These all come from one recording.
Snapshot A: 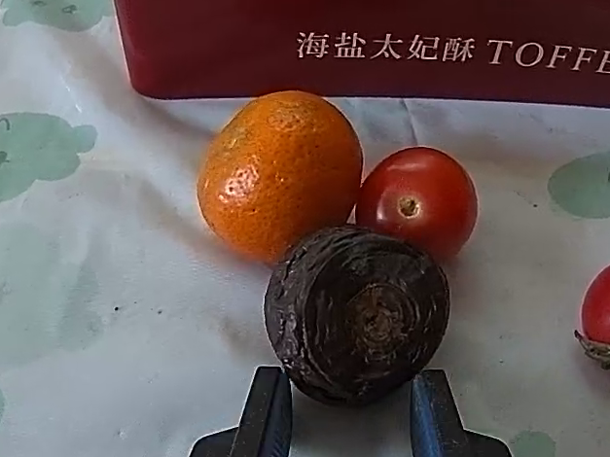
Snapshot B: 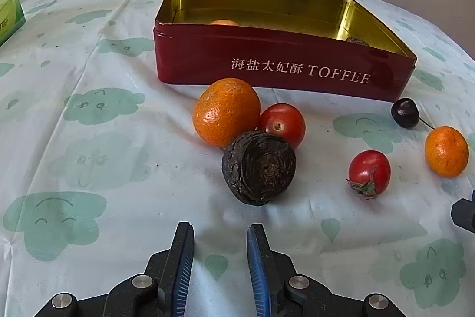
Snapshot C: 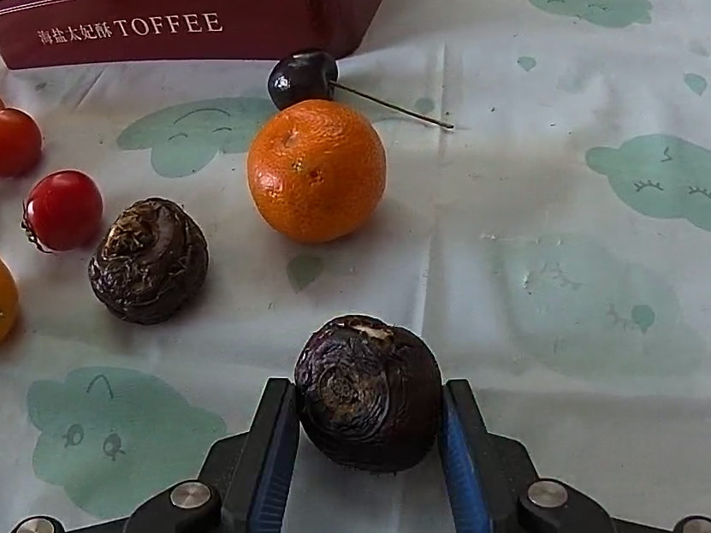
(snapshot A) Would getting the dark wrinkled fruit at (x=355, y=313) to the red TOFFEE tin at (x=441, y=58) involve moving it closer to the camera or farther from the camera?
farther
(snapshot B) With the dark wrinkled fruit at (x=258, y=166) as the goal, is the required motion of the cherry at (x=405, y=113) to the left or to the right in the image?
left
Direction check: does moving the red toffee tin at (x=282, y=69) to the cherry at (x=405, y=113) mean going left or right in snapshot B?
right
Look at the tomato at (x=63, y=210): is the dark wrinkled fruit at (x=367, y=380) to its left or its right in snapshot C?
right
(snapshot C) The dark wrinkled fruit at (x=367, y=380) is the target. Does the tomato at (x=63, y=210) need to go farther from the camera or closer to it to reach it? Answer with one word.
closer
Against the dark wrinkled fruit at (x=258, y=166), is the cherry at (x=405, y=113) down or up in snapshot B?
up
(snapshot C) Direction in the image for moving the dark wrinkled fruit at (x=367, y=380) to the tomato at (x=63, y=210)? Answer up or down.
up
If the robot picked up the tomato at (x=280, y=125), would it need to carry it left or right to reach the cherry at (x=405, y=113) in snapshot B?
right
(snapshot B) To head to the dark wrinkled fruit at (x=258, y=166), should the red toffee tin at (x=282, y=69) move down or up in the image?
down
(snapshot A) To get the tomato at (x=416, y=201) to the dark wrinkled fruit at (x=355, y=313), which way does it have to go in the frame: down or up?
down
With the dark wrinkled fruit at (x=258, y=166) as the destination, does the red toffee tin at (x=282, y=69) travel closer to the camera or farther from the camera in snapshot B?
closer
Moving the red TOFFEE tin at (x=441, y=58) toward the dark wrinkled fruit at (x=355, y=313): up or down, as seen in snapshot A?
down
